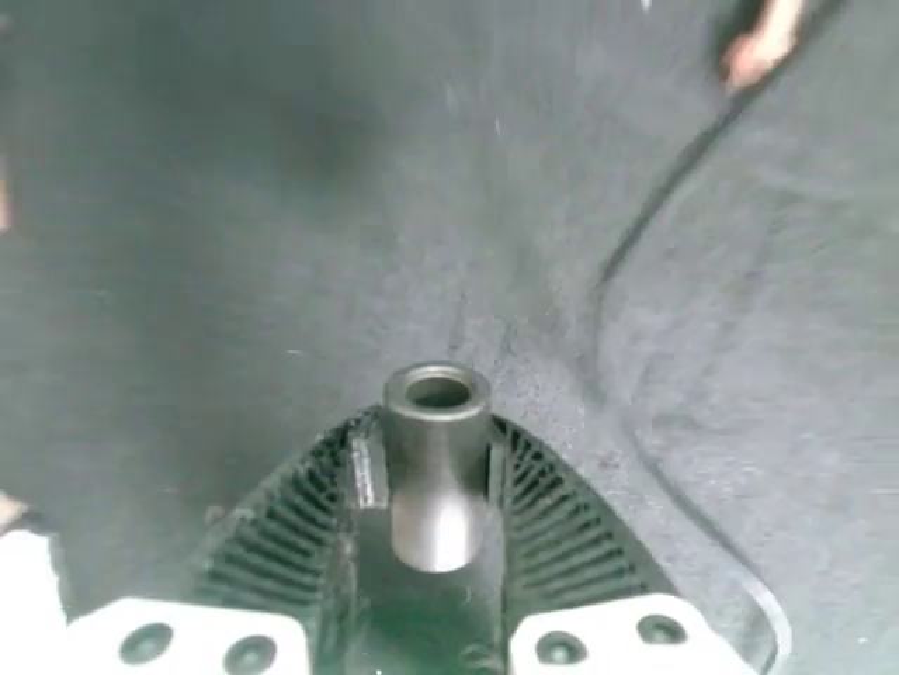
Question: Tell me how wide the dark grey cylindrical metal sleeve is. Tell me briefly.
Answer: The dark grey cylindrical metal sleeve is approximately 1.9 cm in width.

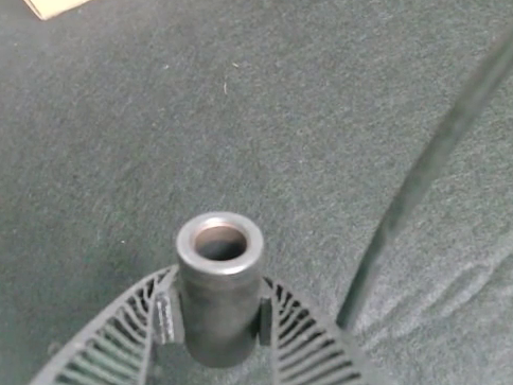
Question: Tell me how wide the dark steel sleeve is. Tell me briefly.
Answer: The dark steel sleeve is approximately 1.8 cm in width.

